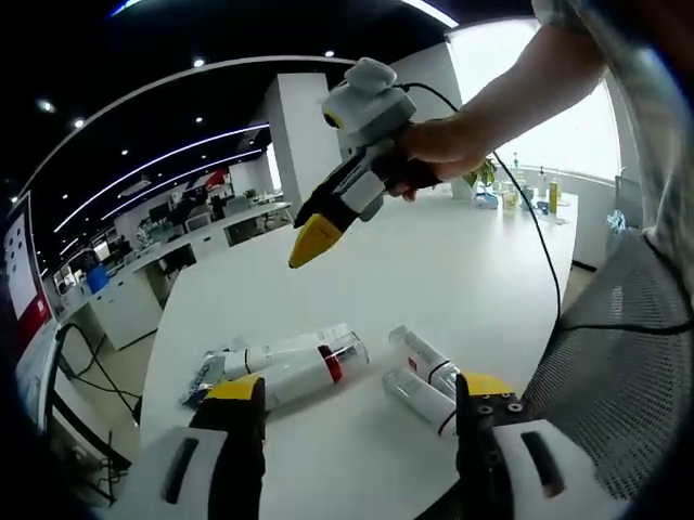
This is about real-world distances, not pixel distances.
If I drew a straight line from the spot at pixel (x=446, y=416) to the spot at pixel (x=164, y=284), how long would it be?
Approx. 329 cm
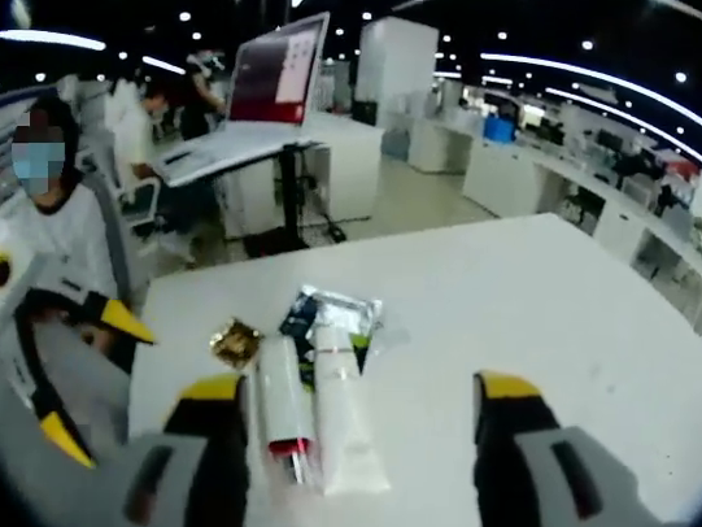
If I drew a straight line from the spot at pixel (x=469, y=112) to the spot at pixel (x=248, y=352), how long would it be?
Approx. 344 cm
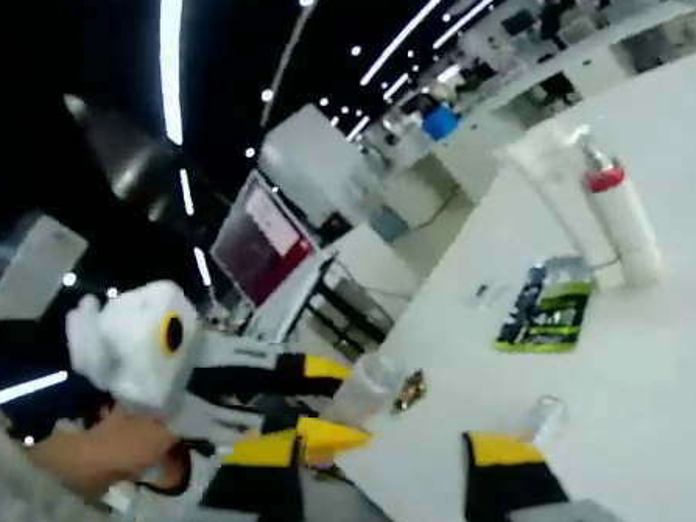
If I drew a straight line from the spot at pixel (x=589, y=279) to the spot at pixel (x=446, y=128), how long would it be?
Approx. 299 cm
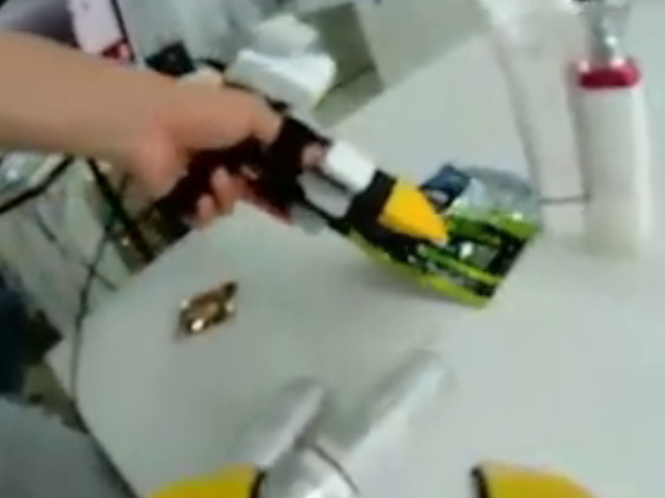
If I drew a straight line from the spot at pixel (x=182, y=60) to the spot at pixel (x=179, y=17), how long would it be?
Approx. 43 cm
